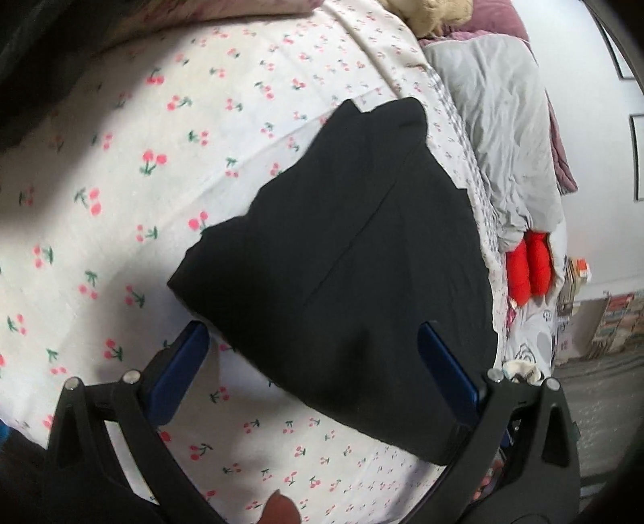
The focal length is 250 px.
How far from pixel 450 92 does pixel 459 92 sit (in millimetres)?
28

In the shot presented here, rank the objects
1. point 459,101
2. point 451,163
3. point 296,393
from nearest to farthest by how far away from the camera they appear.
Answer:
point 296,393, point 451,163, point 459,101

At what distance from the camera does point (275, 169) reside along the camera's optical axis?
16.1 centimetres

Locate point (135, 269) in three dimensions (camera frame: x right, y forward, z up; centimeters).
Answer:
(-8.8, 9.9, -0.7)

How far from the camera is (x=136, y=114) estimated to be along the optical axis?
0.098 m

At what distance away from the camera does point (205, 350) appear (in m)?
0.107

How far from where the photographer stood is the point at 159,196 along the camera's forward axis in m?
0.110

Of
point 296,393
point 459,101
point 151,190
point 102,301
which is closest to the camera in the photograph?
point 102,301

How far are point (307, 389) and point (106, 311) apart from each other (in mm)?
129

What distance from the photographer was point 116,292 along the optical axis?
0.092m

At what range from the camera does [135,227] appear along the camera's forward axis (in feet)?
0.331

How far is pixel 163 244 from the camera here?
111 mm

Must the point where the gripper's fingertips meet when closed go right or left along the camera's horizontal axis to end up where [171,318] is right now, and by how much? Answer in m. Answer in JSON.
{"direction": "left", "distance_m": 0.073}

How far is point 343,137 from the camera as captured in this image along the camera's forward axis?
18.9 centimetres

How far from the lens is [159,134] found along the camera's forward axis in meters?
0.109

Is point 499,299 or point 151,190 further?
point 499,299

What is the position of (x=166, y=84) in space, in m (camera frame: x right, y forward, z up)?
(-0.094, 0.108, 0.109)

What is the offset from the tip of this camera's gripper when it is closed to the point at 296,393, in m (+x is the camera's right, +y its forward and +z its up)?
(-0.011, 0.015, -0.057)

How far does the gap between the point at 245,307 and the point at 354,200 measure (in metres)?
0.112

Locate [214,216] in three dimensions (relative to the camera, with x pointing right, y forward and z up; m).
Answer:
(-0.055, 0.131, 0.022)

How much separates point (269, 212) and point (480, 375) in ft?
0.447

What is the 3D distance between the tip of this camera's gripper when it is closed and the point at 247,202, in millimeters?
80

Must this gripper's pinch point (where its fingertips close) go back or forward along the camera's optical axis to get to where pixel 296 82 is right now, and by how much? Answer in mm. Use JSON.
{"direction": "forward", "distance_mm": 49}

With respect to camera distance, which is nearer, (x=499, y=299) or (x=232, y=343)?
(x=232, y=343)

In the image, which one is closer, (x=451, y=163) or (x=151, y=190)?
(x=151, y=190)

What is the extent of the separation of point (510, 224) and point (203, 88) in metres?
0.910

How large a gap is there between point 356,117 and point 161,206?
0.600ft
